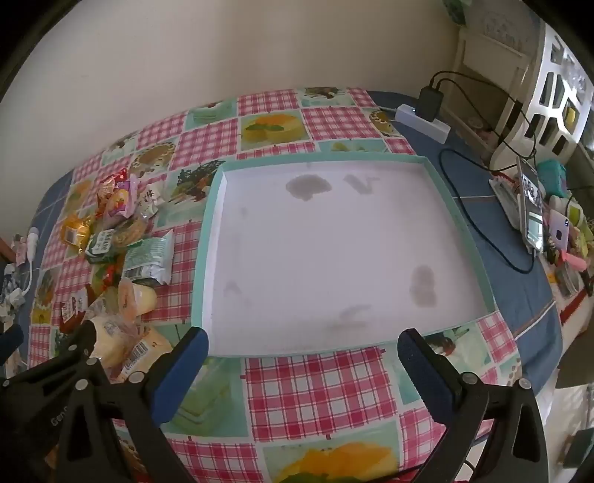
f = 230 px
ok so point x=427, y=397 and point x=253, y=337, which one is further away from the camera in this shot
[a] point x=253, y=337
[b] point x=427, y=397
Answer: [a] point x=253, y=337
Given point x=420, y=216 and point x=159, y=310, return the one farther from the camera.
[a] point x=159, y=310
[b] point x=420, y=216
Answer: [b] point x=420, y=216
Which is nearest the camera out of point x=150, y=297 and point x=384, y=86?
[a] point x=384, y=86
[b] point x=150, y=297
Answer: [b] point x=150, y=297
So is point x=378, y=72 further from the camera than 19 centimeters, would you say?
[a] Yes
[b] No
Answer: [a] Yes
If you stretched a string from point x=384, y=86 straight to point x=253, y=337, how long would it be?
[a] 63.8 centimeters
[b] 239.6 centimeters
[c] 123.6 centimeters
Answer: [a] 63.8 centimeters
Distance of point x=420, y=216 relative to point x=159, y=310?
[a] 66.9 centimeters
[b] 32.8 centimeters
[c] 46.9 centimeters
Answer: [b] 32.8 centimeters
